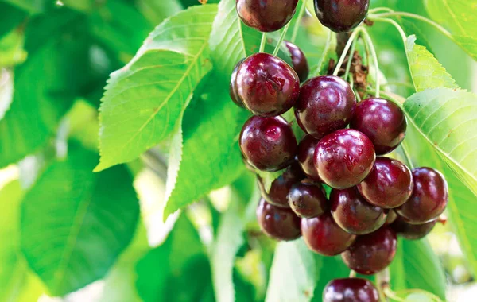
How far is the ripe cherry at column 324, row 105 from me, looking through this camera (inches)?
11.8 in
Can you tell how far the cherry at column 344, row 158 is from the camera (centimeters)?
29.0 cm
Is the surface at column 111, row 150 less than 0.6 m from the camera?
yes
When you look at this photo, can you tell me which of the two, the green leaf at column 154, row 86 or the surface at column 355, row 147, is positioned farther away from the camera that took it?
the green leaf at column 154, row 86
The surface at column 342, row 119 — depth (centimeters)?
30.4 cm
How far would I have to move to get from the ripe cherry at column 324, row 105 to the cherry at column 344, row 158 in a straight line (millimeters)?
23 mm
